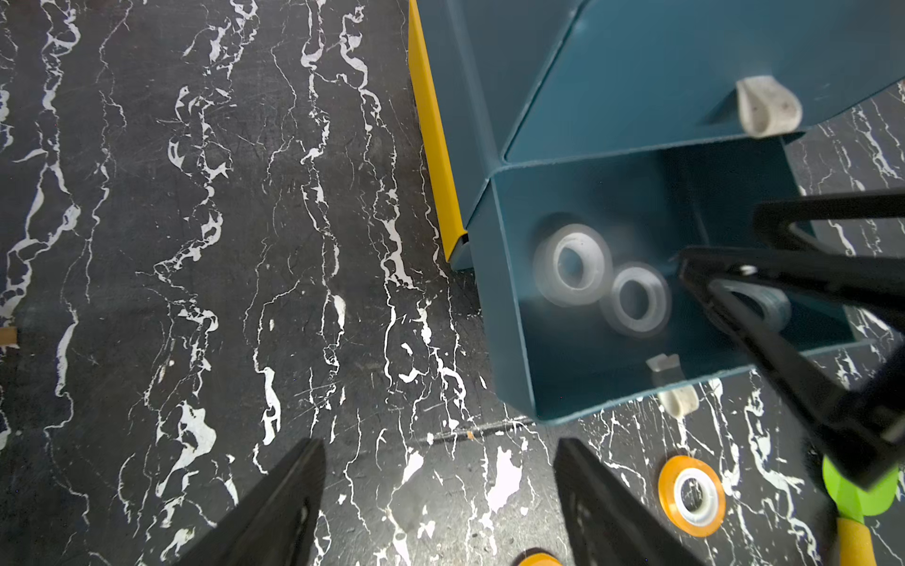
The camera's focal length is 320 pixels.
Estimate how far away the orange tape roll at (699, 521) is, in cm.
27.6
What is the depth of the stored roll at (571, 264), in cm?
19.4
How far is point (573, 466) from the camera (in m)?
0.086
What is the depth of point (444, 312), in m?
0.275
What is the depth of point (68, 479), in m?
0.214
